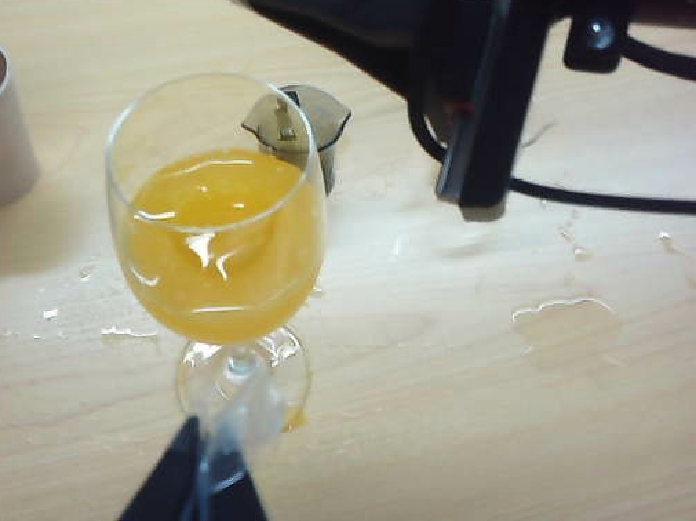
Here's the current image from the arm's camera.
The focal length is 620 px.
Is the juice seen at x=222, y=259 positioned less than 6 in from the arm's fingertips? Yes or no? yes
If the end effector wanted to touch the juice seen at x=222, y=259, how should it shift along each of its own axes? 0.2 in to the left, 1.5 in down, 4.0 in forward
